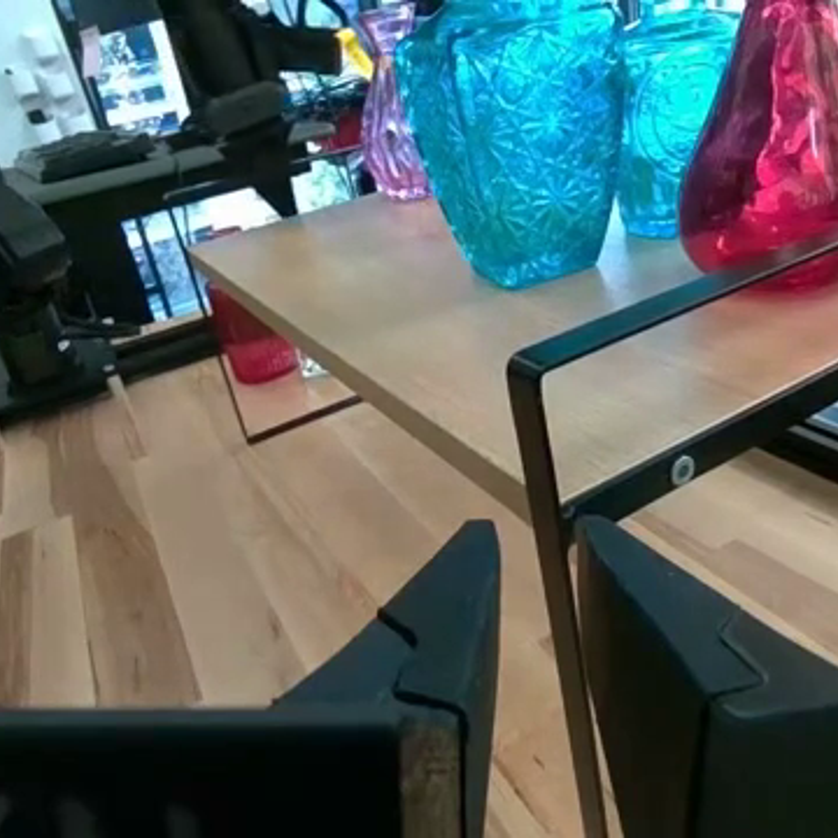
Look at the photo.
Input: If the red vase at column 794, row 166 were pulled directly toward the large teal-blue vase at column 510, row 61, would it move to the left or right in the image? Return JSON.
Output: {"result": "left"}
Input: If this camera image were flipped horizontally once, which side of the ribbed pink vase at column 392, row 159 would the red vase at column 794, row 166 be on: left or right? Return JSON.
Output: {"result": "left"}
